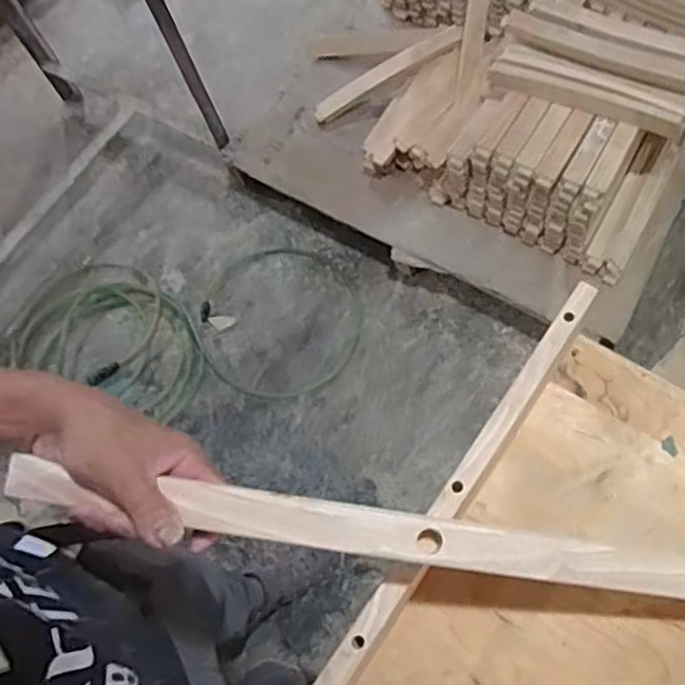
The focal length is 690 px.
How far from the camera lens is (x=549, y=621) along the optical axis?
0.541m

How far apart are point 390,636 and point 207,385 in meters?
1.107

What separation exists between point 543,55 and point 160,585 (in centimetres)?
126.0

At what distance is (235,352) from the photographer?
168.8 cm

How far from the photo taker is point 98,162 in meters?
1.906

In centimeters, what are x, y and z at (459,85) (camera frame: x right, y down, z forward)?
(28.2, -58.9, 162.2)

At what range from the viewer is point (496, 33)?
1655mm

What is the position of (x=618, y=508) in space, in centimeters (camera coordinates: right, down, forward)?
(24.4, 14.7, 56.9)

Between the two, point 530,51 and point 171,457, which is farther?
point 530,51

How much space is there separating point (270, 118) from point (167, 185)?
1.010 feet

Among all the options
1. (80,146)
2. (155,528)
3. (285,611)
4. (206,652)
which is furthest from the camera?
(80,146)

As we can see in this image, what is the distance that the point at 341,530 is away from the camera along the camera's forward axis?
49.1cm

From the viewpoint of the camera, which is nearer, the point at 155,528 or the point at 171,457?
the point at 155,528

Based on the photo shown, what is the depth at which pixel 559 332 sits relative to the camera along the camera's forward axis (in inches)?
23.64

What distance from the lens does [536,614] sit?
1.790 ft

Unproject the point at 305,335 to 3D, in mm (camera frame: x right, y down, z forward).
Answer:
(-73, -11, 1676)

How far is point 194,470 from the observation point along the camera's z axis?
1.764 feet

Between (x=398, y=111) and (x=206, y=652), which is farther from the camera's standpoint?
(x=398, y=111)

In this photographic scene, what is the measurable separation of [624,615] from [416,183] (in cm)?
125.7

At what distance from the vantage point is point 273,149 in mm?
1751

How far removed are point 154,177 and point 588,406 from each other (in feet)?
5.042

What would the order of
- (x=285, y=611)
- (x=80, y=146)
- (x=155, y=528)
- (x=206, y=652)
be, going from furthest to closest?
(x=80, y=146), (x=285, y=611), (x=206, y=652), (x=155, y=528)

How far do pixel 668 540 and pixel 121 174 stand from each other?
1.699m
